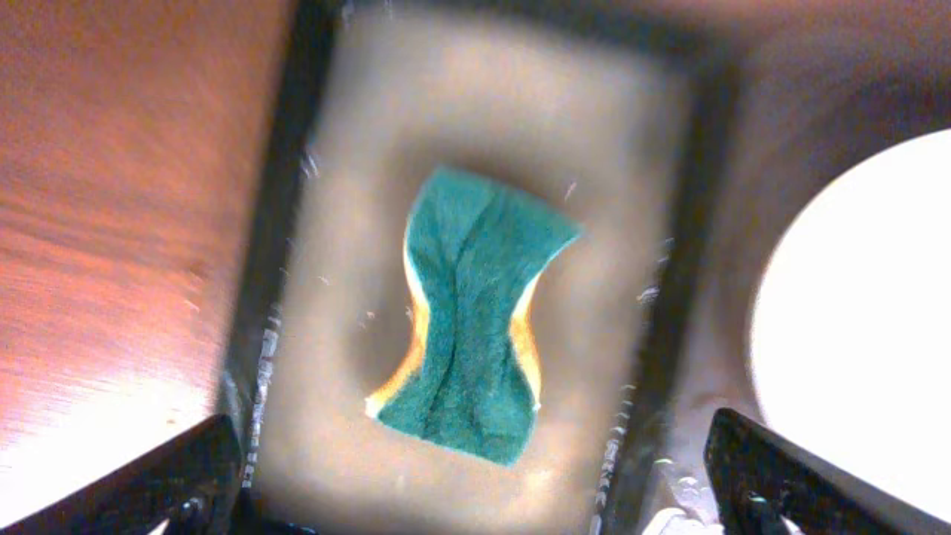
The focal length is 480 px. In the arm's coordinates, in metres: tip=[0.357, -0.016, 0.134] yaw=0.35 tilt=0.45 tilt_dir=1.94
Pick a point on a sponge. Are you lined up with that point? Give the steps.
Sponge: pixel (473, 320)
Spot straight below the gripper: (476, 349)
Error right in the picture: about -0.001 m
Error up in the picture: about 0.012 m
Picture right, in the arm's axes = (cos(yaw), sin(yaw)) = (cos(0.35), sin(0.35)) = (0.939, 0.343)
Picture up, in the arm's axes = (-sin(yaw), cos(yaw)) = (-0.343, 0.939)
Move = error right * picture right + error up * picture up = -0.001 * (0.939, 0.343) + 0.012 * (-0.343, 0.939) = (-0.005, 0.011) m
New position = tip + move = (0.357, -0.016) + (-0.005, 0.011) = (0.352, -0.005) m
Length of the move = sqrt((-0.005)^2 + 0.011^2) = 0.012 m
Lined up (within 0.02 m)? 0.012 < 0.02, so yes
